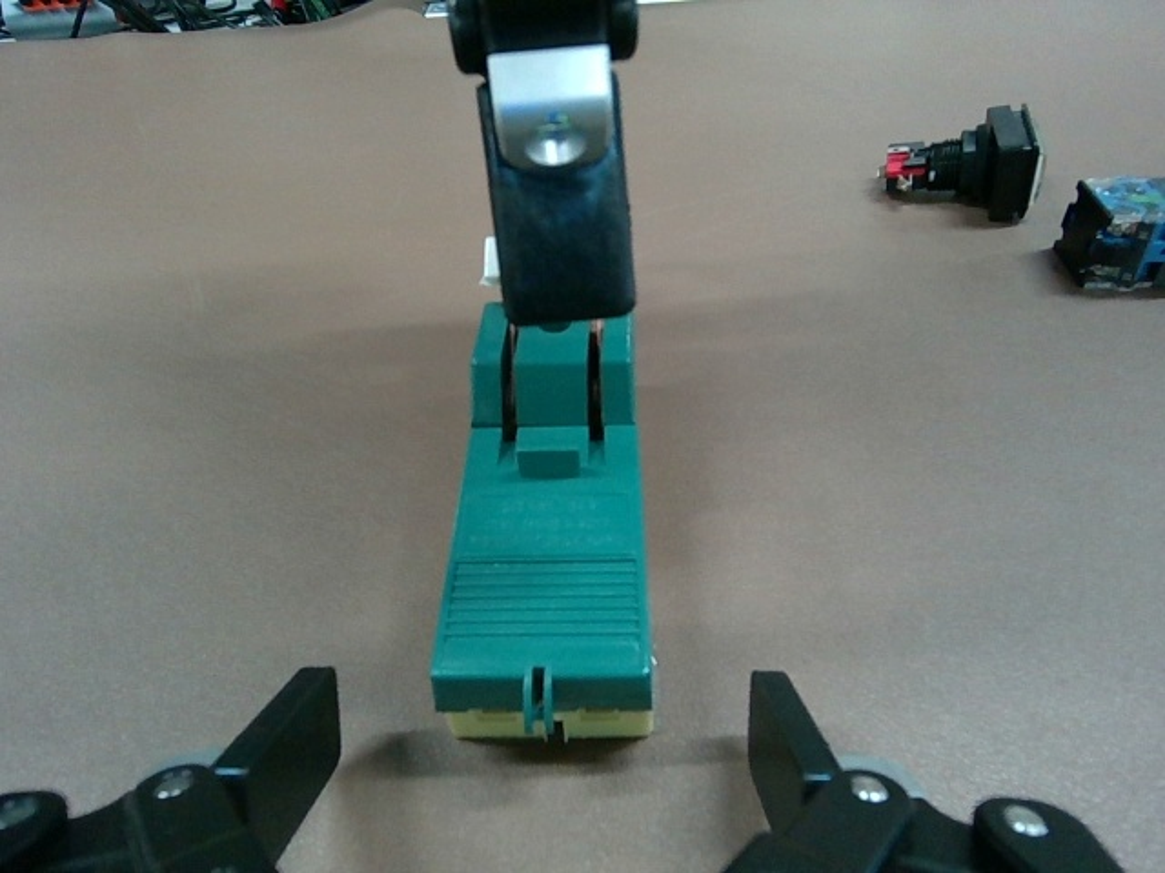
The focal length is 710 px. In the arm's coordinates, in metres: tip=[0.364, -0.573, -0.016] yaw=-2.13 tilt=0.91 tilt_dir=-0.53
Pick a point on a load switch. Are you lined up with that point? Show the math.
Load switch: pixel (547, 546)
Where the gripper would land, going straight down: (543, 710)
Gap right in the image ≈ 0.003 m
Gap up in the image ≈ 0.021 m
Image right, in the arm's axes = (cos(yaw), sin(yaw)) = (cos(-2.13), sin(-2.13)) = (-0.531, -0.848)
Image up, in the arm's axes = (-sin(yaw), cos(yaw)) = (0.848, -0.531)
Move = gap right × image right + gap up × image up = 0.003 × (-0.531, -0.848) + 0.021 × (0.848, -0.531) = (0.016, -0.014) m
Target = tip + move = (0.364, -0.573) + (0.016, -0.014) = (0.380, -0.587) m
Length of the move = √(0.016² + (-0.014)²) = 0.021 m
Lined up (within 0.02 m)? 0.021 ≥ 0.02, so no
